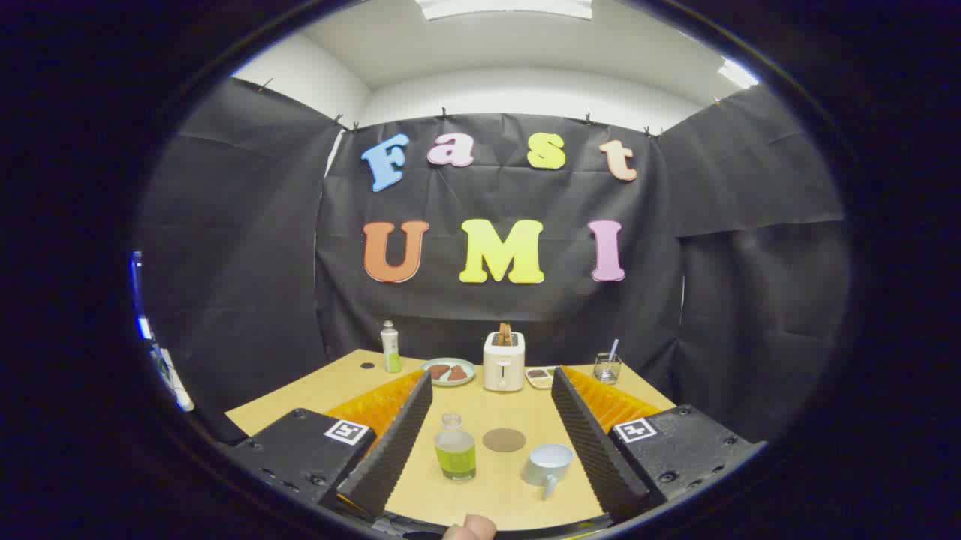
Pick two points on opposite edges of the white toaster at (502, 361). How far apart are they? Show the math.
True size ≈ 12.0 cm
Edges: (483, 361), (524, 361)
Size in pixels = 524 - 483 = 41 px
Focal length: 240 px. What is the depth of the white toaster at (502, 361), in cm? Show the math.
Distance = focal length · true size / size in pixels = 240 · 12.0 / 41 = 70.2 cm
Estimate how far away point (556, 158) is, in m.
1.013
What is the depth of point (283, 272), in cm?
77.0
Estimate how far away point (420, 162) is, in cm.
105.4
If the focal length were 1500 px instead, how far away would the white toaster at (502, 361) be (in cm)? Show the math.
Distance = focal length · true size / size in pixels = 1500 · 12.0 / 41 = 439.0 cm
